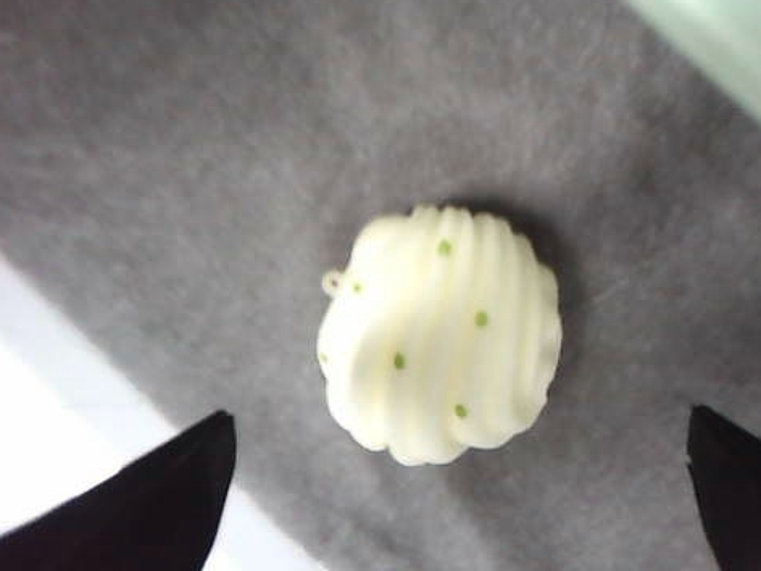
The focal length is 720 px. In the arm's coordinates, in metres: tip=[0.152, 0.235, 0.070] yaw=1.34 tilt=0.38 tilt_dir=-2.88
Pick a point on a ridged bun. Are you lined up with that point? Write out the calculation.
Ridged bun: at (440, 333)
Spot straight below the gripper: (489, 398)
Gap right in the picture: about -0.010 m
Gap up in the picture: about 0.014 m
Picture right, in the arm's axes = (cos(yaw), sin(yaw)) = (cos(1.34), sin(1.34)) = (0.229, 0.973)
Picture up, in the arm's axes = (-sin(yaw), cos(yaw)) = (-0.973, 0.229)
Move = gap right * picture right + gap up * picture up = -0.010 * (0.229, 0.973) + 0.014 * (-0.973, 0.229) = (-0.016, -0.007) m
Target = tip + move = (0.152, 0.235) + (-0.016, -0.007) = (0.136, 0.228) m
Distance to move = sqrt((-0.016)^2 + (-0.007)^2) = 0.017 m
Lined up (within 0.02 m)? 0.017 < 0.02, so yes
